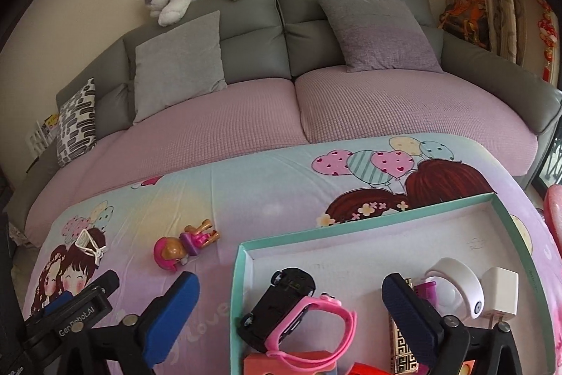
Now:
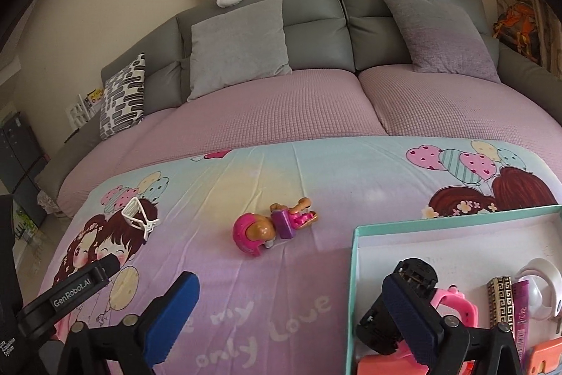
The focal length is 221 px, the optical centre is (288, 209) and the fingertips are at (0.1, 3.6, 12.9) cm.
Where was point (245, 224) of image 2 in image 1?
[160, 247]
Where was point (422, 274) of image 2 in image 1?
[299, 283]
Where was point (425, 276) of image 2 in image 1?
[301, 284]
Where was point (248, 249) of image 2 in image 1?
[165, 267]
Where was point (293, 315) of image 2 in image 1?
[202, 320]
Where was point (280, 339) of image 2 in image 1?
[194, 340]
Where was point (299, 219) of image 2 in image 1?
[199, 238]
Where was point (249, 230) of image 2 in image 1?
[163, 251]
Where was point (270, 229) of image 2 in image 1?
[179, 249]
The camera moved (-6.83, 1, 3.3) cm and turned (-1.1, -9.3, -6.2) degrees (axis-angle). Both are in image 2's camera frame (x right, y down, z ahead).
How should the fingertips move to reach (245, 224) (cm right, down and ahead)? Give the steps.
Same point in image 1: (160, 247)
Lens distortion: too large to triangulate
Depth by eye ~ 19.5 cm
Right of the camera = (x - centre x) * depth / focal length = (245 - 288) * 19.5 / 221 = -3.8 cm
Down from the camera = (y - centre y) * depth / focal length = (224 - 209) * 19.5 / 221 = 1.3 cm
From the fingertips = (right, down, depth) - fingertips = (-3.8, 1.3, 19.5) - (0.1, 3.6, 12.9) = (-3.9, -2.3, 6.6) cm
If I closed now, would that point be between the fingertips? no
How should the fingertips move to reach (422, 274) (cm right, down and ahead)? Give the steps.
Same point in image 1: (299, 283)
Lens distortion: too large to triangulate
Depth by eye ~ 13.4 cm
Right of the camera ~ 9.7 cm
Down from the camera ~ 4.8 cm
From the fingertips = (right, down, depth) - fingertips = (9.7, 4.8, 13.4) - (0.1, 3.6, 12.9) = (9.6, 1.2, 0.5) cm
If I closed now, would that point be between the fingertips? no
